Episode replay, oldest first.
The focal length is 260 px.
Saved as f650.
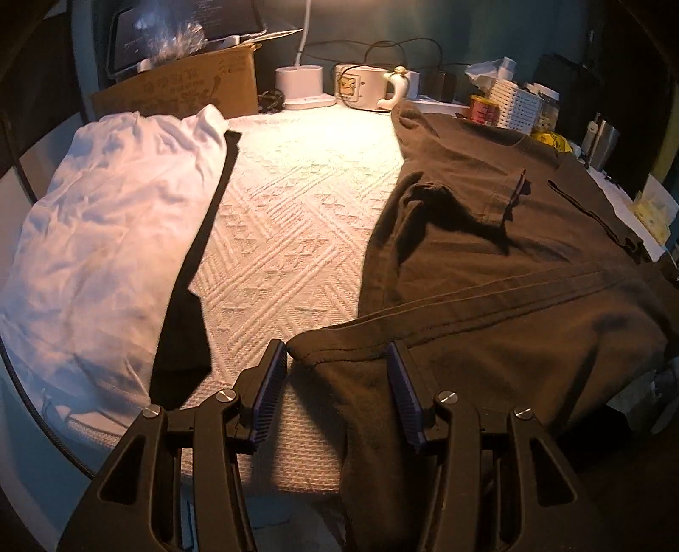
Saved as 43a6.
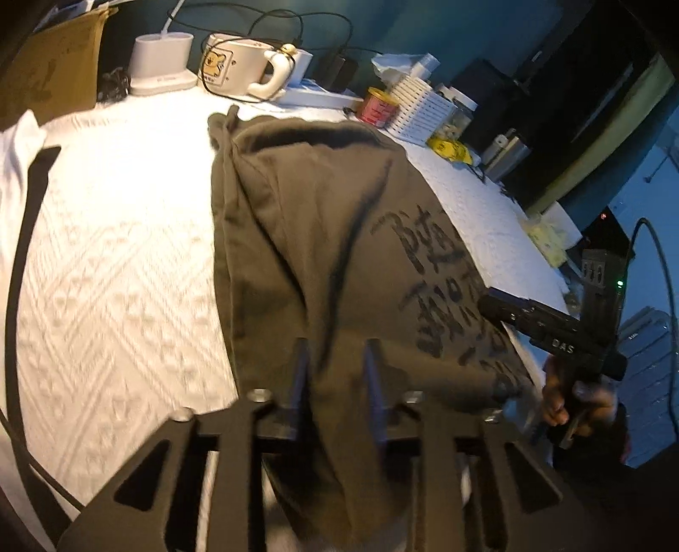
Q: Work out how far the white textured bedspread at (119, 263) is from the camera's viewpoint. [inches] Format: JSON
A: {"result_in": 4.3}
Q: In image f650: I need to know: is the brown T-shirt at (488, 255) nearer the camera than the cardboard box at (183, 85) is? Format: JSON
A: {"result": true}
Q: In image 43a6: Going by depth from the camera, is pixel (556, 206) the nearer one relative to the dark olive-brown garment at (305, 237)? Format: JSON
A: {"result": false}
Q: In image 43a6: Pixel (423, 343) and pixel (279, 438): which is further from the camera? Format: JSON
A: {"result": "pixel (423, 343)"}
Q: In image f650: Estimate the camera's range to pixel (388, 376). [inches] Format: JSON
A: {"result_in": 4.4}
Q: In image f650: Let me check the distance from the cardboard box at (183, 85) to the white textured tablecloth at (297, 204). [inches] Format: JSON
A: {"result_in": 11.9}
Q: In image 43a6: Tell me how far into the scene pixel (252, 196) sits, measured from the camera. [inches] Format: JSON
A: {"result_in": 6.4}
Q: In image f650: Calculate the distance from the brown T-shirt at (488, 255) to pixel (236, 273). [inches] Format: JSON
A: {"result_in": 7.0}
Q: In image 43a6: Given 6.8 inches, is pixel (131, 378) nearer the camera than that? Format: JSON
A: {"result": true}
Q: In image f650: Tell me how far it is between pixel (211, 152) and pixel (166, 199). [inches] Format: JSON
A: {"result_in": 3.2}
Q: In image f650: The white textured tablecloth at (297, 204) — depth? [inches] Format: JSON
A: {"result_in": 7.8}
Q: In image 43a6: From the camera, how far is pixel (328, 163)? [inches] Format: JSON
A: {"result_in": 8.2}
